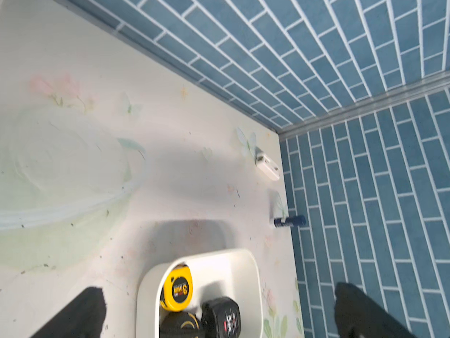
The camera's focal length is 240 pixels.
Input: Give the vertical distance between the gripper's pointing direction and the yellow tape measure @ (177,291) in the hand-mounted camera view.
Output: You need 10.3 inches down.
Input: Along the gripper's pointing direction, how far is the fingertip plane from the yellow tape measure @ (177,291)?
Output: 7.1 inches ahead.
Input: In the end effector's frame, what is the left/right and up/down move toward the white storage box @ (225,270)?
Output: You'd move 0.5 inches right and 13.2 inches down.
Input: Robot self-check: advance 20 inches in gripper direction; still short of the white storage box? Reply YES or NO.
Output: NO
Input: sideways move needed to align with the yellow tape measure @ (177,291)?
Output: Around 2.5 inches left.
